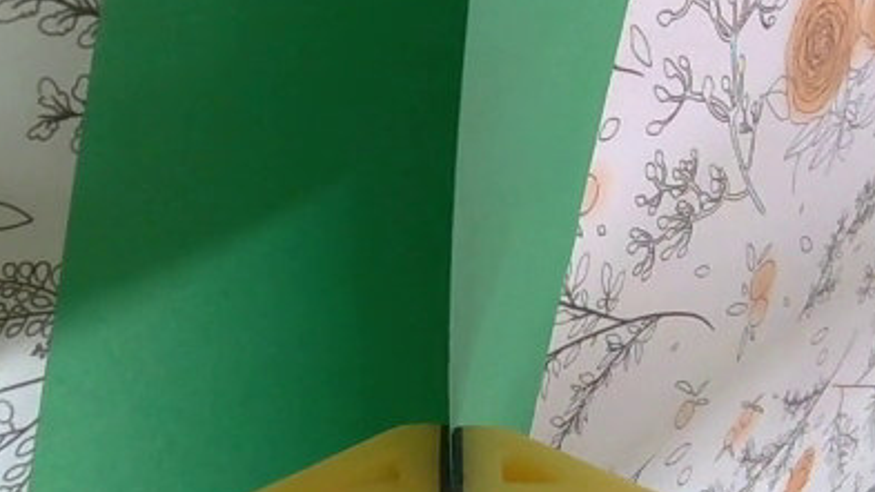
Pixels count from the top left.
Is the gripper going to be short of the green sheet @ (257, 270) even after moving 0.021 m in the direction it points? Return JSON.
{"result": true}
